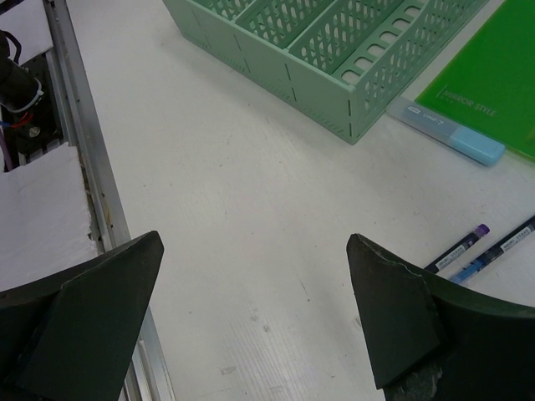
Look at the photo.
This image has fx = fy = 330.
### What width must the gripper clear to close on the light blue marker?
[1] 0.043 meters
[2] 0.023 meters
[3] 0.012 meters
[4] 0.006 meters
[2]

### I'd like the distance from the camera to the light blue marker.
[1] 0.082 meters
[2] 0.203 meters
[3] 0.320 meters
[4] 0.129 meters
[3]

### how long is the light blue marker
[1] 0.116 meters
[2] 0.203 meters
[1]

